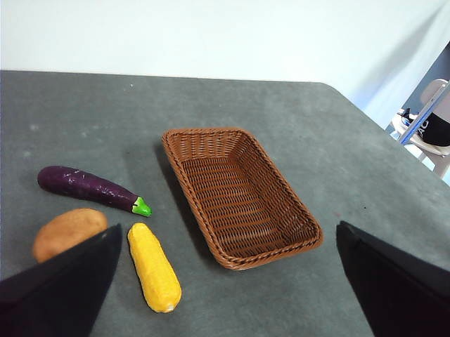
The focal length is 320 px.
(1) What's the left-right separation from the fingertips to the eggplant? Report lengths in mm. A rough figure will do. Format: JSON Use signs: + is right.
Solution: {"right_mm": -209}
(2) Estimate how much forward motion is left before the fingertips draw even with the eggplant. Report lengths in mm. A rough figure will do. Format: JSON
Solution: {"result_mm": 318}
